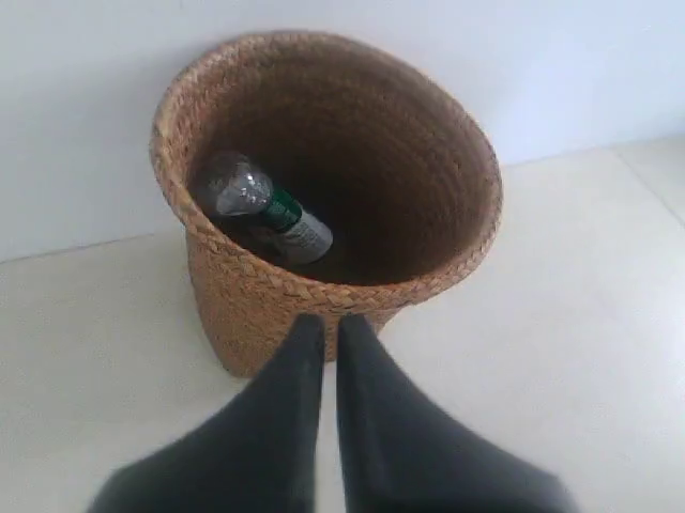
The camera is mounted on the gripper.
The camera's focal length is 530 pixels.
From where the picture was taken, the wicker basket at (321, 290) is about 325 millimetres away.
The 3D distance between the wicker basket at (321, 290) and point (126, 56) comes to 244 millimetres.
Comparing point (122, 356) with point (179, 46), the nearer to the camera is point (179, 46).
